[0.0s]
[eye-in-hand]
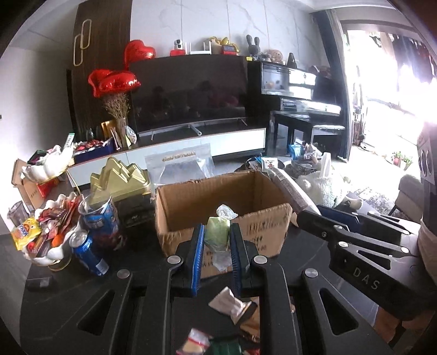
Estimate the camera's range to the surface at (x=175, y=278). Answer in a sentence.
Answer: The distance from the camera to the surface at (x=175, y=278) comes out to 6.6 centimetres.
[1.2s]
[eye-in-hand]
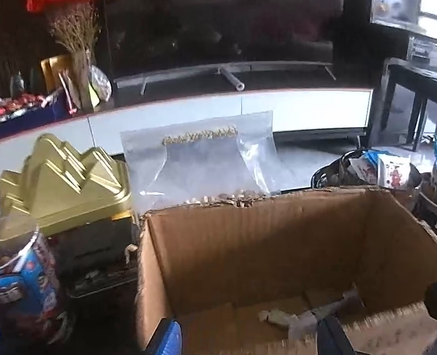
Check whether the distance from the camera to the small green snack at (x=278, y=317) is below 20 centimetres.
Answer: No
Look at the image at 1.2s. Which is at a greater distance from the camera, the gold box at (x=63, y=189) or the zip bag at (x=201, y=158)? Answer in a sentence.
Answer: Measured from the camera, the farther of the gold box at (x=63, y=189) and the zip bag at (x=201, y=158) is the zip bag.
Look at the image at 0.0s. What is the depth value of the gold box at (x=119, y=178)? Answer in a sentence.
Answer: The distance from the camera to the gold box at (x=119, y=178) comes out to 41.7 centimetres.
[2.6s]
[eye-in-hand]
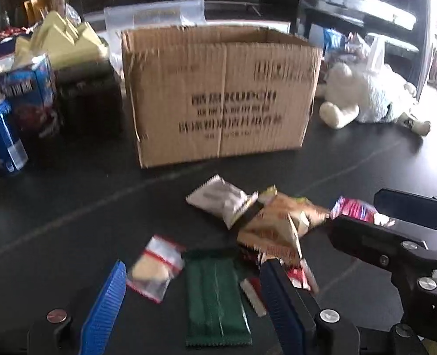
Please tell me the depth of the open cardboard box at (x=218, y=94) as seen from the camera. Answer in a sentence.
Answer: The distance from the camera to the open cardboard box at (x=218, y=94) is 29.2 centimetres.
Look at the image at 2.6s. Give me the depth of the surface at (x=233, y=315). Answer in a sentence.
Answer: The camera is separated from the surface at (x=233, y=315) by 20.2 centimetres.
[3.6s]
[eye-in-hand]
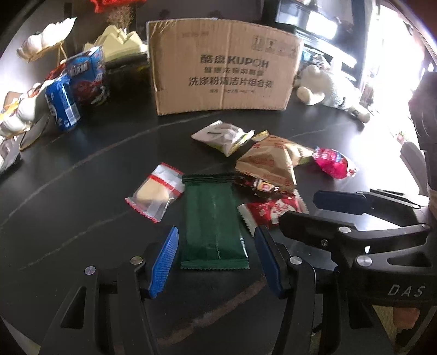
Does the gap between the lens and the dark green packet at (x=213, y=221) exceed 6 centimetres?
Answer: Yes
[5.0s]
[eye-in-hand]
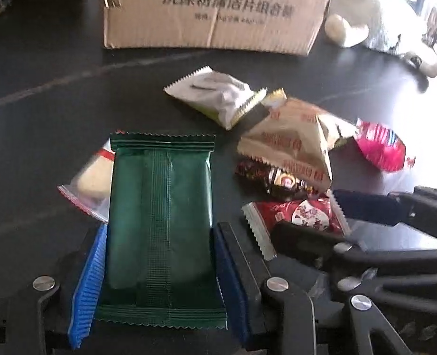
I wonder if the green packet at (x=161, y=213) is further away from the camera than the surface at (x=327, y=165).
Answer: No
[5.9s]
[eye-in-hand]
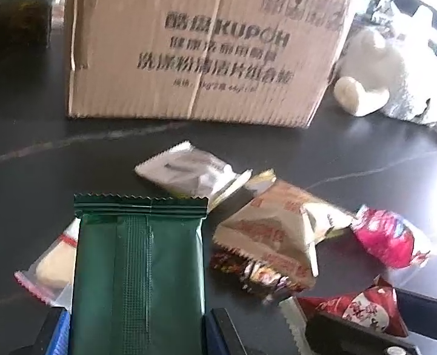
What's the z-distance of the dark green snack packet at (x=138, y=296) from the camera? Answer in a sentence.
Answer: Measured from the camera, the dark green snack packet at (x=138, y=296) is 11.6 centimetres away.
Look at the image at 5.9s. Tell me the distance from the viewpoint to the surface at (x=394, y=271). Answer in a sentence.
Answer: The surface at (x=394, y=271) lies at roughly 26.6 centimetres from the camera.
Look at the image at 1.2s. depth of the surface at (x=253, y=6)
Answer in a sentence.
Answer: The surface at (x=253, y=6) has a depth from the camera of 138.9 centimetres.
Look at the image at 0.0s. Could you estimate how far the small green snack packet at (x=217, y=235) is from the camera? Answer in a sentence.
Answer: The depth at the small green snack packet at (x=217, y=235) is 12.1 centimetres.
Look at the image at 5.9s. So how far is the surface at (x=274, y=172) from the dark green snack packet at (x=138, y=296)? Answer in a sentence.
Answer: The distance of the surface at (x=274, y=172) from the dark green snack packet at (x=138, y=296) is about 20.9 centimetres.
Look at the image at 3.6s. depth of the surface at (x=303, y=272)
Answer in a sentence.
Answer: The distance between the lens and the surface at (x=303, y=272) is 6.4 centimetres.
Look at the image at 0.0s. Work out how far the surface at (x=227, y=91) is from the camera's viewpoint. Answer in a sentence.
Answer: The picture puts the surface at (x=227, y=91) at a depth of 152.1 centimetres.
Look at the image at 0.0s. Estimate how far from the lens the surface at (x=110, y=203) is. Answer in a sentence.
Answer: The depth of the surface at (x=110, y=203) is 33.0 centimetres.
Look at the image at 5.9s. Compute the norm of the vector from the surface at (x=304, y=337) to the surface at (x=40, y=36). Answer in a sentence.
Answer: The distance separating the surface at (x=304, y=337) and the surface at (x=40, y=36) is roughly 39.4 centimetres.
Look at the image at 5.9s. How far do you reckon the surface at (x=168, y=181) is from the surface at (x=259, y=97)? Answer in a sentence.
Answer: The surface at (x=168, y=181) and the surface at (x=259, y=97) sit about 12.9 centimetres from each other.
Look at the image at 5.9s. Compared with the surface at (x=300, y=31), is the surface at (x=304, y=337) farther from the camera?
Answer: No
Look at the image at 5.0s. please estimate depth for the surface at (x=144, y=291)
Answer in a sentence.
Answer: The depth at the surface at (x=144, y=291) is 10.6 centimetres.
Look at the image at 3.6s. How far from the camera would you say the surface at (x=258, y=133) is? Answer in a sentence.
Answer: The surface at (x=258, y=133) has a depth from the camera of 23.3 centimetres.
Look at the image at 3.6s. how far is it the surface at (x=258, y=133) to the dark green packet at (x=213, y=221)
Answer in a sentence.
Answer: Between the surface at (x=258, y=133) and the dark green packet at (x=213, y=221), the distance is 15.6 centimetres.
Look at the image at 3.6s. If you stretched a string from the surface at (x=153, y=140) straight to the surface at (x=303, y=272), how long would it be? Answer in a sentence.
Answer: The actual distance between the surface at (x=153, y=140) and the surface at (x=303, y=272) is close to 21.7 centimetres.
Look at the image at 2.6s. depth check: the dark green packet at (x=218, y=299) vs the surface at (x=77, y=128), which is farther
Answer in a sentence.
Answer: Of the pair the dark green packet at (x=218, y=299) and the surface at (x=77, y=128), the one farther out is the surface at (x=77, y=128).
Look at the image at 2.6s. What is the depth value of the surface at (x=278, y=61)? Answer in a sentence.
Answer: The estimated depth of the surface at (x=278, y=61) from the camera is 28.3 centimetres.
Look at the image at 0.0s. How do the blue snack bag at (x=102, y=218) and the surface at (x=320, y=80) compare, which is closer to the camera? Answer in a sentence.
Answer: Comparing how far the blue snack bag at (x=102, y=218) and the surface at (x=320, y=80) are from the camera, the nearer is the blue snack bag at (x=102, y=218).
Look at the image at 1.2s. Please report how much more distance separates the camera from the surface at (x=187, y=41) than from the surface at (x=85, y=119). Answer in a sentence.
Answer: Along the optical axis, the surface at (x=187, y=41) is offset behind the surface at (x=85, y=119) by 21.7 centimetres.
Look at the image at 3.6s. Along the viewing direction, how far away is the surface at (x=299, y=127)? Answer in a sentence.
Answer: Judging by eye, the surface at (x=299, y=127) is 26.1 centimetres from the camera.
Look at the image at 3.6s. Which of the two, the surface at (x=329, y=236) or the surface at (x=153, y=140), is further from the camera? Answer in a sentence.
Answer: Between the surface at (x=329, y=236) and the surface at (x=153, y=140), the more distant from the lens is the surface at (x=153, y=140).
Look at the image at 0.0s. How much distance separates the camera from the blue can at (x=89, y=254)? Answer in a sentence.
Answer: The estimated depth of the blue can at (x=89, y=254) from the camera is 25.4 centimetres.
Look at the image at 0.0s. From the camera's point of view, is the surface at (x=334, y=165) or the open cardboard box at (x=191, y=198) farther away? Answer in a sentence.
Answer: For the open cardboard box at (x=191, y=198) versus the surface at (x=334, y=165), the deeper object is the surface at (x=334, y=165).
